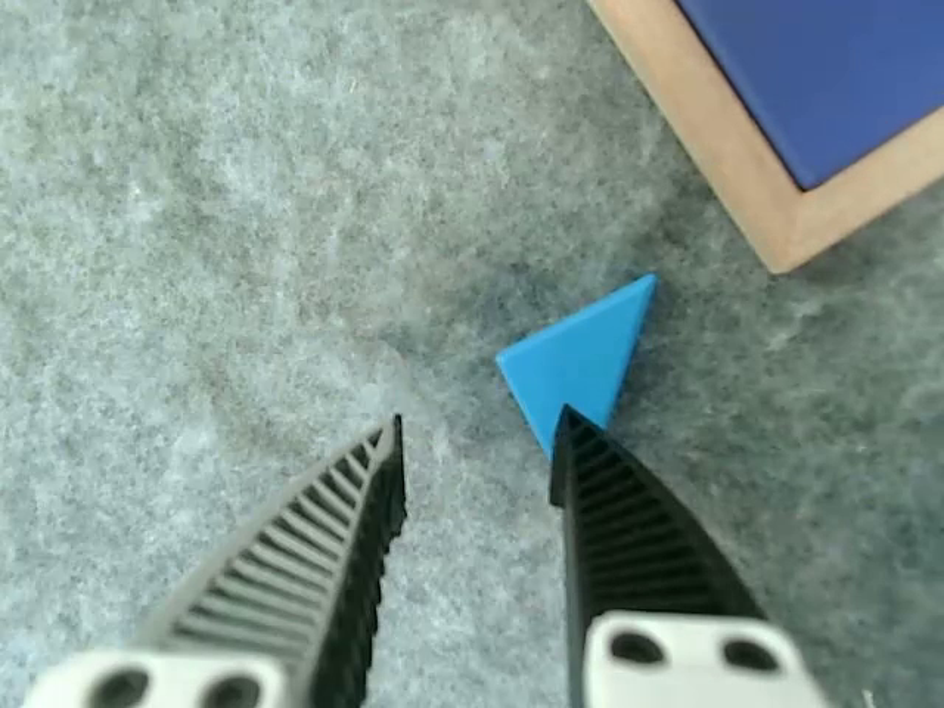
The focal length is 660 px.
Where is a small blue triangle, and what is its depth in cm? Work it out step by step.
Position in the image: (575, 362)
Endpoints: (573, 314), (616, 397)
Apparent size = √((616 − 573)² + (397 − 314)²) = 93 px
Physical size ≈ 1.8 cm
Depth = focal length × physical size / apparent size = 660 × 1.8 / 93 = 12.8 cm
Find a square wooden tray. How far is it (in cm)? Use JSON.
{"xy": [788, 221], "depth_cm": 12.1}
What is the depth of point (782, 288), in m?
0.131
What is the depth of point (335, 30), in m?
0.141
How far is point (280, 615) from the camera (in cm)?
8.1
